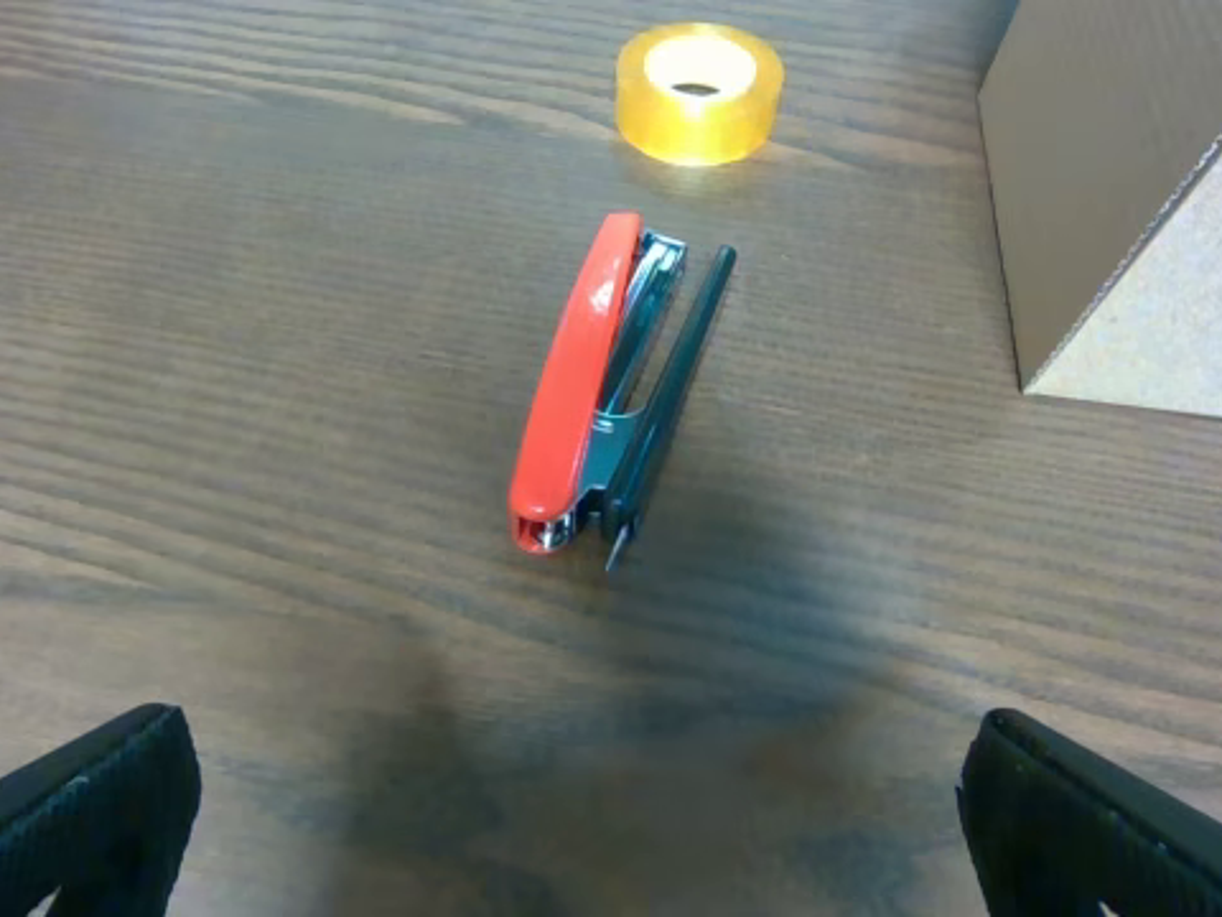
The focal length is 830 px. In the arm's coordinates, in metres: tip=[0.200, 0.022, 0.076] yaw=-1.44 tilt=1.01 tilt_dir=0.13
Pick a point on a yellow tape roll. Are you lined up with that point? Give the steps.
Yellow tape roll: pixel (701, 72)
Spot straight below the gripper: (566, 848)
Gap right in the image ≈ 0.044 m
Gap up in the image ≈ 0.241 m
Image right, in the arm's axes = (cos(yaw), sin(yaw)) = (cos(-1.44), sin(-1.44)) = (0.130, -0.991)
Image up, in the arm's axes = (-sin(yaw), cos(yaw)) = (0.991, 0.130)
Move = gap right × image right + gap up × image up = 0.044 × (0.130, -0.991) + 0.241 × (0.991, 0.130) = (0.245, -0.012) m
Goal = tip + move = (0.200, 0.022) + (0.245, -0.012) = (0.445, 0.010) m
Distance to move = √(0.245² + (-0.012)²) = 0.245 m
Lined up (within 0.02 m)? 0.245 ≥ 0.02, so no
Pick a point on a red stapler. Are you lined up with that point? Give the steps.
Red stapler: pixel (594, 449)
Spot straight below the gripper: (566, 848)
Gap right in the image ≈ 0.006 m
Gap up in the image ≈ 0.084 m
Image right, in the arm's axes = (cos(yaw), sin(yaw)) = (cos(-1.44), sin(-1.44)) = (0.130, -0.991)
Image up, in the arm's axes = (-sin(yaw), cos(yaw)) = (0.991, 0.130)
Move = gap right × image right + gap up × image up = 0.006 × (0.130, -0.991) + 0.084 × (0.991, 0.130) = (0.084, 0.005) m
Goal = tip + move = (0.200, 0.022) + (0.084, 0.005) = (0.284, 0.027) m
Distance to move = √(0.084² + 0.005²) = 0.084 m
Lined up (within 0.02 m)? 0.084 ≥ 0.02, so no
